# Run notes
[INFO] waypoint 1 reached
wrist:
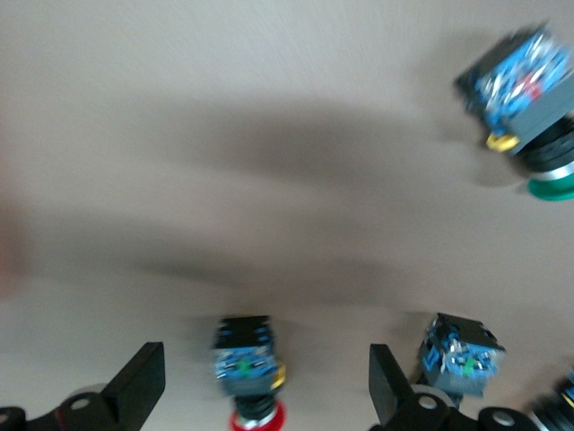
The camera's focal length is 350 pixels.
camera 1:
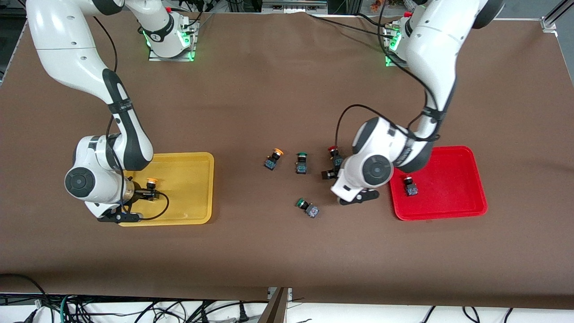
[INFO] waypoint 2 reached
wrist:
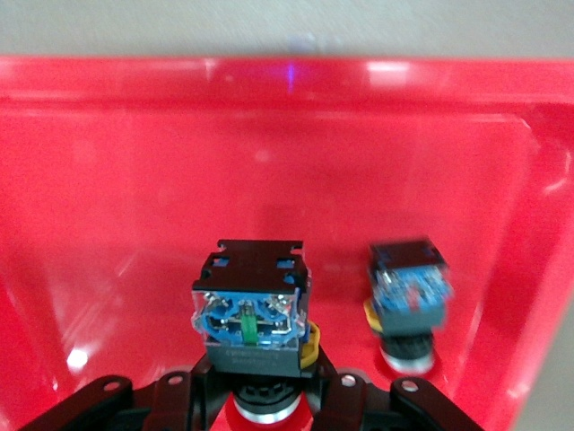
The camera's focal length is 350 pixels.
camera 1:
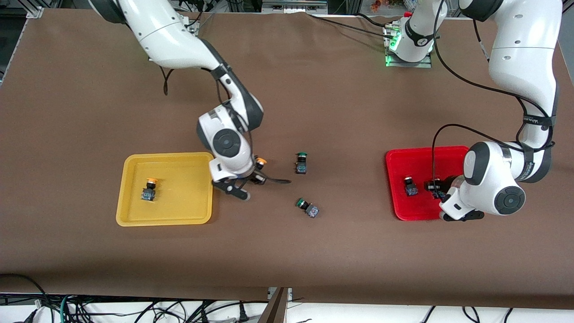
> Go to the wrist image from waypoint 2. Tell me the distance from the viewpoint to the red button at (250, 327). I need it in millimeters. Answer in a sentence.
It's roughly 110 mm from the lens.
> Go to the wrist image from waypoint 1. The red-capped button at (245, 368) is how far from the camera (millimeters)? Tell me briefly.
Depth: 209 mm.
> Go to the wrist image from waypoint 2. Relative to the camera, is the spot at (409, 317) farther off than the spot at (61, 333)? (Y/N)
N.
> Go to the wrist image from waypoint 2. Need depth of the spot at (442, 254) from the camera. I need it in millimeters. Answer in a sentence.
It's 191 mm away.
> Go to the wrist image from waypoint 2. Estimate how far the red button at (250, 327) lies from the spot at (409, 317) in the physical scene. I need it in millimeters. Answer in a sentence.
I get 98 mm.
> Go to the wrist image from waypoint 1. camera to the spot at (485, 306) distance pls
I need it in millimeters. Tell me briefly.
Roughly 226 mm.
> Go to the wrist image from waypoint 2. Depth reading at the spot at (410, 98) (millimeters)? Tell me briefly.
Around 133 mm.
